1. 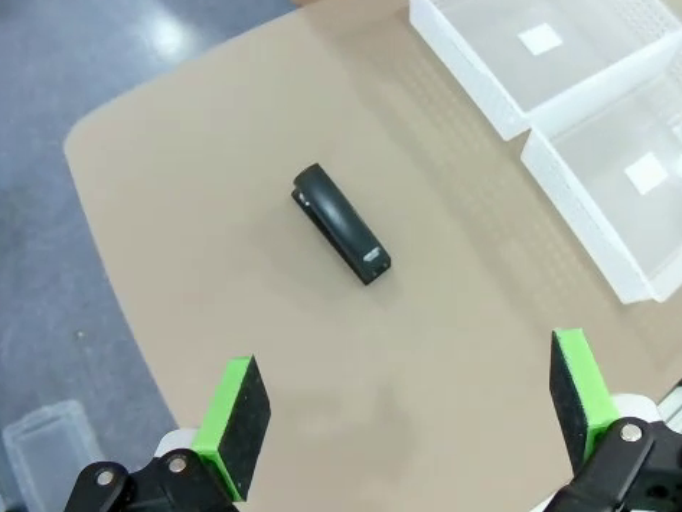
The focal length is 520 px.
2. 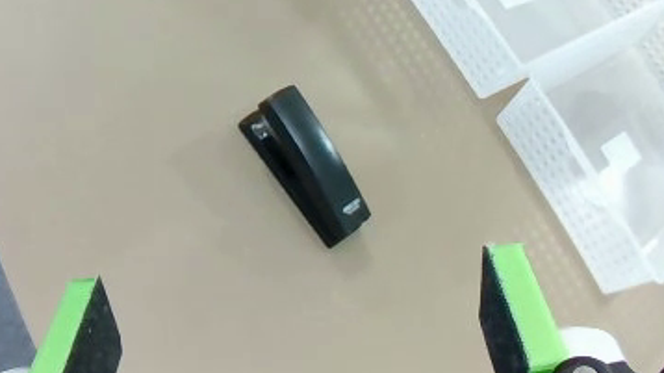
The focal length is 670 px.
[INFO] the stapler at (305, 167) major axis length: 0.114 meters
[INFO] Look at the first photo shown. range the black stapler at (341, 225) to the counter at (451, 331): 0.145 meters
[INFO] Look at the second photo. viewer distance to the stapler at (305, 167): 0.467 meters
